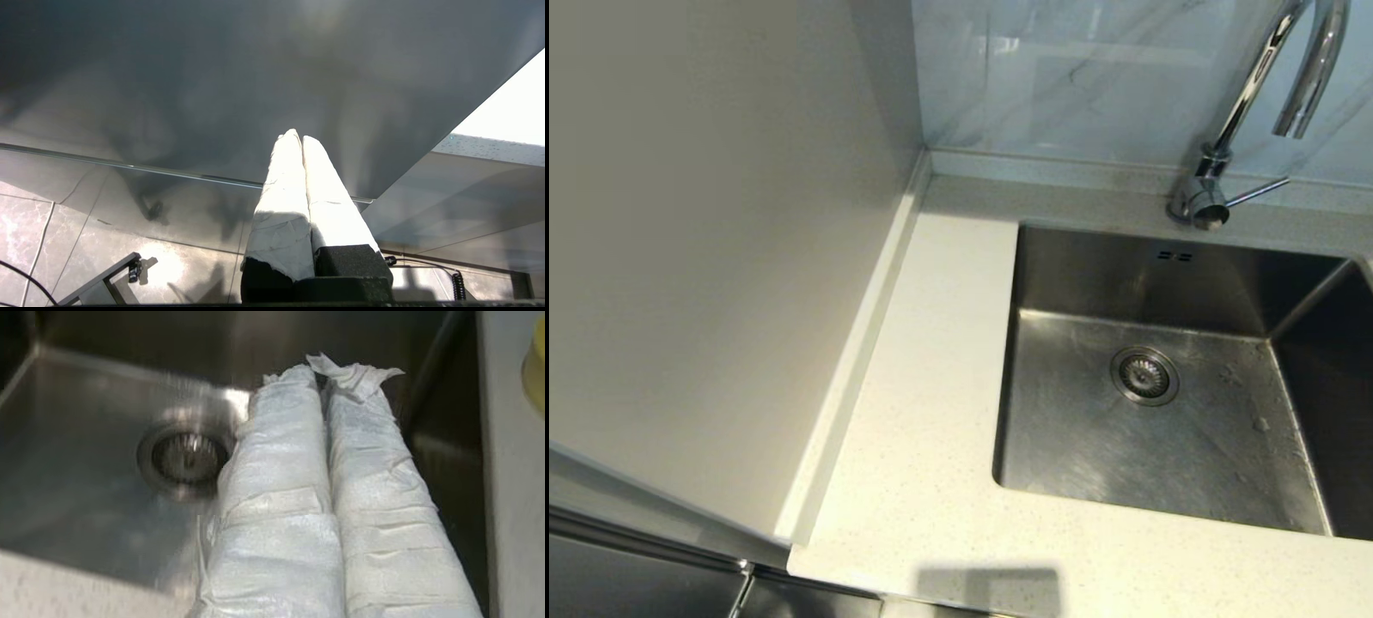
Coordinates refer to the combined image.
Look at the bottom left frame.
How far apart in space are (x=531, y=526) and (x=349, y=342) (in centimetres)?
33.1

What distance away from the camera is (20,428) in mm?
699

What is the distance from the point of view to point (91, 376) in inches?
30.20

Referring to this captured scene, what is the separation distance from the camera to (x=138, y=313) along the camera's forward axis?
71.9 cm

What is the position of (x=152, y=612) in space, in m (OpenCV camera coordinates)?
(-0.068, 0.082, 0.355)

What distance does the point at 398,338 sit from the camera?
68.0cm

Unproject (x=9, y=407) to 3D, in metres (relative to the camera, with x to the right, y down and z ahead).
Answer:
(-0.303, -0.065, 0.715)

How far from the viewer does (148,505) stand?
65.9 centimetres

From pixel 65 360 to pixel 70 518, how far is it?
23.8 cm

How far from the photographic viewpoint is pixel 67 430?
0.708 metres

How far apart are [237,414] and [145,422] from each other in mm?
111

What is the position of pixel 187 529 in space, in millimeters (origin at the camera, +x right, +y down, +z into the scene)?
(-88, 67, 648)

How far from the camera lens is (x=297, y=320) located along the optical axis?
69.0 centimetres

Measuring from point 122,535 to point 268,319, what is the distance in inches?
11.05

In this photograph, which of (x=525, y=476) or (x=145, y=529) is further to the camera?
(x=145, y=529)

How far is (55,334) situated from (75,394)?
8.5cm

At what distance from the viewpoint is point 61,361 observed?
773 mm

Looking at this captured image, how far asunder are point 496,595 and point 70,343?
1.919 ft

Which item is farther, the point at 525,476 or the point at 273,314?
the point at 273,314

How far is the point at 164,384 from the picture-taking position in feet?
2.542
